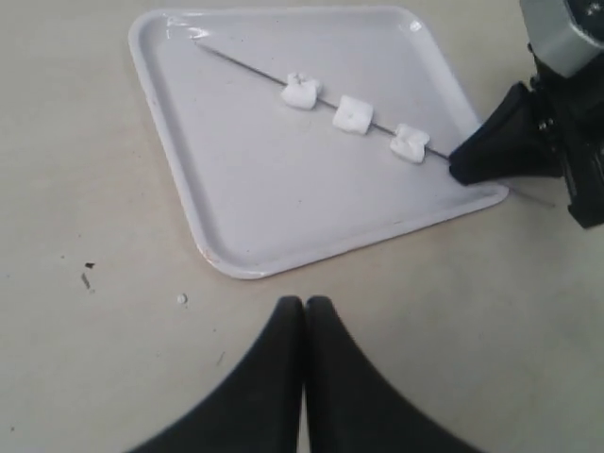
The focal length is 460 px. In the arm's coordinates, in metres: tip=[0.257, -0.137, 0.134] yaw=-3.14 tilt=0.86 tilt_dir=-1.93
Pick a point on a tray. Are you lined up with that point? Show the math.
Tray: pixel (281, 191)
Spot straight below the gripper: (196, 375)
Error right in the picture ≈ 0.043 m
Error up in the picture ≈ 0.116 m
Picture right, in the arm's axes = (cos(yaw), sin(yaw)) = (cos(-3.14), sin(-3.14)) = (-1.000, -0.002)
Picture up, in the arm's axes = (-sin(yaw), cos(yaw)) = (0.002, -1.000)
Move = error right × picture right + error up × picture up = 0.043 × (-1.000, -0.002) + 0.116 × (0.002, -1.000) = (-0.043, -0.116) m
Target = tip + move = (0.257, -0.137) + (-0.043, -0.116) = (0.214, -0.253) m
Distance to move = √((-0.043)² + (-0.116)²) = 0.124 m
Lined up (within 0.02 m)? 0.124 ≥ 0.02, so no
